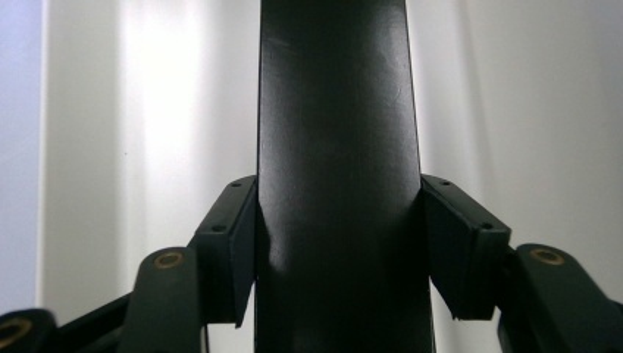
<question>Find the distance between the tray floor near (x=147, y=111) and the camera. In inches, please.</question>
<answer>6.1</answer>
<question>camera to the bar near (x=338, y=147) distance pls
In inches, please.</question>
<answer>3.6</answer>
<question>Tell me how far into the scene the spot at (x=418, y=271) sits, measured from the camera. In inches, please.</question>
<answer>3.3</answer>
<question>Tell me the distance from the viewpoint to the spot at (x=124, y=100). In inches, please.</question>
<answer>6.1</answer>
